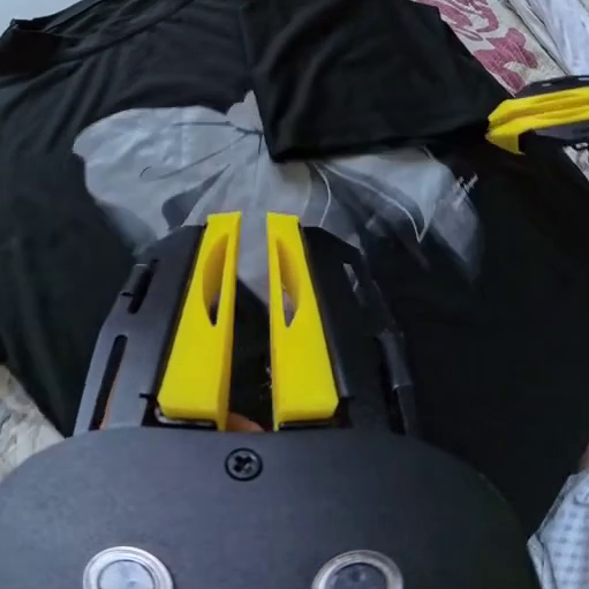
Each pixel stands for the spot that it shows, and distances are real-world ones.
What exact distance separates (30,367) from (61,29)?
0.301 metres

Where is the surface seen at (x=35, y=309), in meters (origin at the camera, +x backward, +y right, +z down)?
(-0.178, -0.173, 0.021)

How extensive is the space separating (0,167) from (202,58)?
191mm

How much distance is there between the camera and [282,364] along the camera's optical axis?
76 mm

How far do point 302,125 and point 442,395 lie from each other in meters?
0.215

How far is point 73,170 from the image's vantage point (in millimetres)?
185

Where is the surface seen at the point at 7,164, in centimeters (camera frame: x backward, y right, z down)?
(-17.2, -22.3, -8.7)

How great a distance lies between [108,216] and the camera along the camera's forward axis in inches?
7.51

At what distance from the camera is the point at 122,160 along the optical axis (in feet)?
0.635

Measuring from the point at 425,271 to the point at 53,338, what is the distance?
10.25 inches

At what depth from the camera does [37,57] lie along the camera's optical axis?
0.167 meters

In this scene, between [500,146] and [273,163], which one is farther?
[500,146]

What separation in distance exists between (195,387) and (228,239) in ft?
0.171

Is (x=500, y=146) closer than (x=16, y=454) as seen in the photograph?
No

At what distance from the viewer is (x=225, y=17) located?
0.682 feet

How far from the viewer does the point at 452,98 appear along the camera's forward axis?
0.234 meters

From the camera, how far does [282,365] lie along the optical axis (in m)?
0.076

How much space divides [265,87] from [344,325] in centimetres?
20.2

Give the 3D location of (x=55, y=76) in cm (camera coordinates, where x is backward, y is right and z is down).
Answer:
(-17.9, -20.1, -17.3)

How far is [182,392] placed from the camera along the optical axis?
0.222ft

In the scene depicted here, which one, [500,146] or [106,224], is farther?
[500,146]
